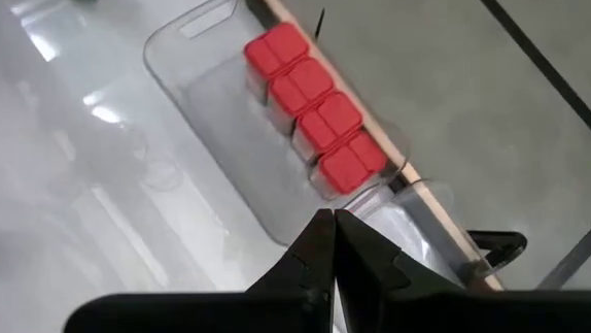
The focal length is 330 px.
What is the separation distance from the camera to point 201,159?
16.35 inches

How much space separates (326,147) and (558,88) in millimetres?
1721

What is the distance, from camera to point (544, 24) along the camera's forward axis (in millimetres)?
1580

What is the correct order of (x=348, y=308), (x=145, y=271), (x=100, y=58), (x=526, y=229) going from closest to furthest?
(x=348, y=308), (x=145, y=271), (x=100, y=58), (x=526, y=229)

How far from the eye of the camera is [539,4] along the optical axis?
159.8 cm

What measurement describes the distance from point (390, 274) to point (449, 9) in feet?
5.912

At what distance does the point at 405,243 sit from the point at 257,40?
30.2 cm

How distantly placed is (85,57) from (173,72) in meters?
0.109

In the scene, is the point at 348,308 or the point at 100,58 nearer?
the point at 348,308

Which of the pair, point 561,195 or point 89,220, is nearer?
point 89,220

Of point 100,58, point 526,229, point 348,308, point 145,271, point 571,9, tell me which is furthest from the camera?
point 571,9

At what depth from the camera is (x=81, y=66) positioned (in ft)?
1.380

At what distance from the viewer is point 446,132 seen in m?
1.419

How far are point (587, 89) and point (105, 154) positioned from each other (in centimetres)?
200.7

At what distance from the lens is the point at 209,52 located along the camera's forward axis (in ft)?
1.455

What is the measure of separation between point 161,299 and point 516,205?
1.668 m

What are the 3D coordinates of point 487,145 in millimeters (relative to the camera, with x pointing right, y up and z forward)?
(838, 90, 1428)

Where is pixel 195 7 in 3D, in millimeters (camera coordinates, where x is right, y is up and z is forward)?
(-136, 215, 453)

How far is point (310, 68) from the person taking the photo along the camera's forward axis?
36.0 cm

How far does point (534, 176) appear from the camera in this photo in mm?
1426

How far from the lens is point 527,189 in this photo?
4.629ft

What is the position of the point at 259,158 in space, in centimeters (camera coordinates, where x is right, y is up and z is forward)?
(-4.4, 1.0, 42.4)

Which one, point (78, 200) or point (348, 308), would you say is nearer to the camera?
point (348, 308)
